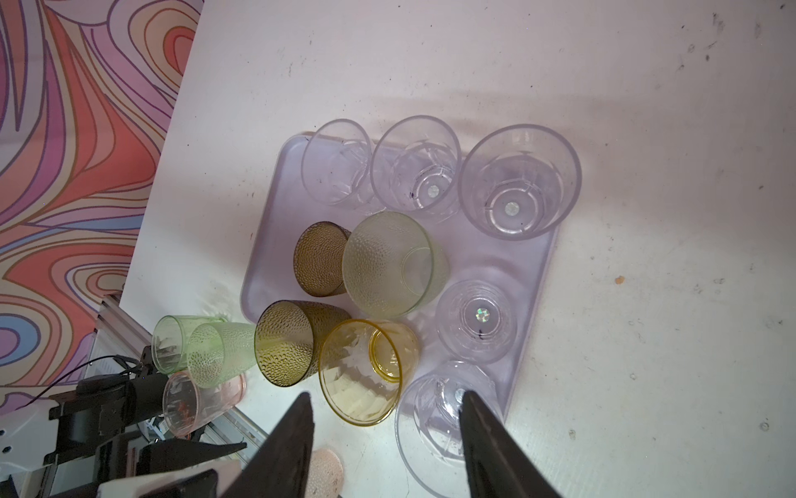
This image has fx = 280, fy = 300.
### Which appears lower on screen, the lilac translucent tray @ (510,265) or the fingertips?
In the 2D image, the fingertips appear lower than the lilac translucent tray @ (510,265).

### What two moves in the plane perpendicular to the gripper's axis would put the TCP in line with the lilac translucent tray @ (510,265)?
Move 5.2 in to the right and 2.1 in down.

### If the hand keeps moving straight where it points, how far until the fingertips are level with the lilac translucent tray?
Still 7.1 in.

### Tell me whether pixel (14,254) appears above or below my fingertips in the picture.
In the picture, pixel (14,254) is above the fingertips.

